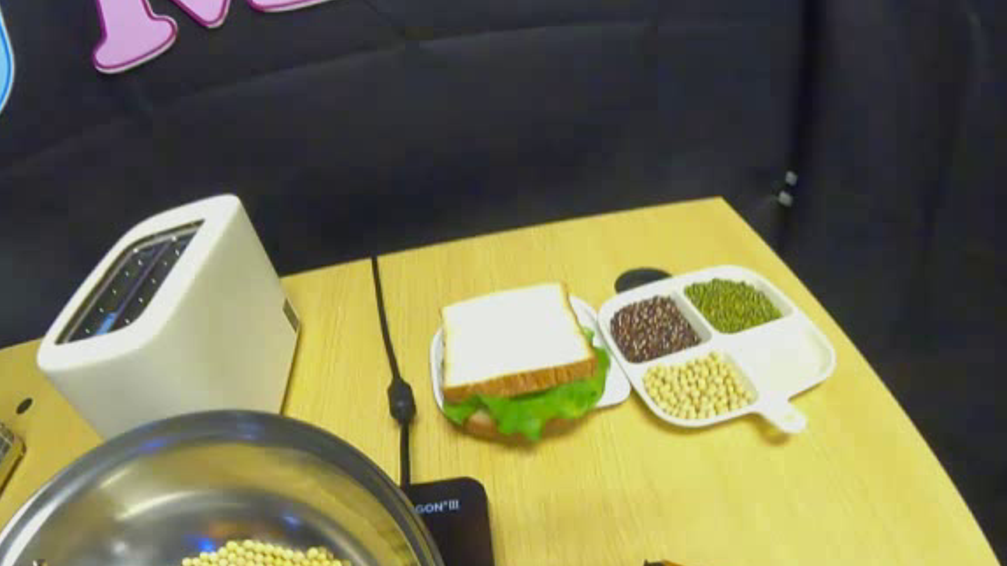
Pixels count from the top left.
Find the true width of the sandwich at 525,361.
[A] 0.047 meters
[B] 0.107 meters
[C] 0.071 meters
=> [B]
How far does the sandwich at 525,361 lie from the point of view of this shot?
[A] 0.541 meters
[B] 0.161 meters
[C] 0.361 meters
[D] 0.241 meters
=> [C]
